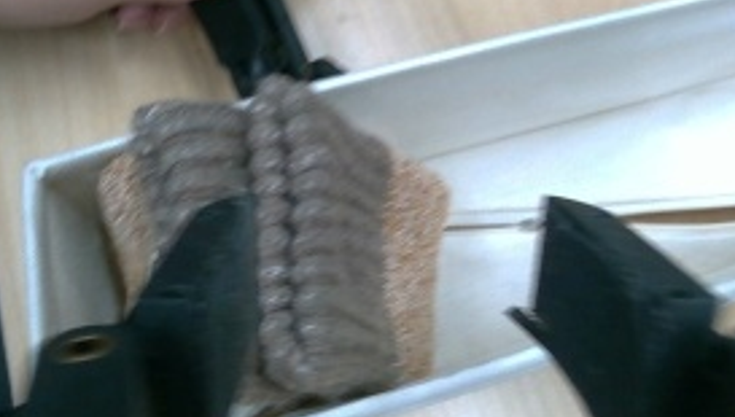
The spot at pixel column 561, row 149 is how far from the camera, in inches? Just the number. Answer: 11.8
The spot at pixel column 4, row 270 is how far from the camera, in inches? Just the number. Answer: 10.1
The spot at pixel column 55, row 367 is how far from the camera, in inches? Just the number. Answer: 2.5
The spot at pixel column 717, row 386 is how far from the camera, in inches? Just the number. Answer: 2.8
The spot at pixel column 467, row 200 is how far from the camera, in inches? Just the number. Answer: 11.2
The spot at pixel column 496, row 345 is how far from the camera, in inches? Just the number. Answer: 10.5
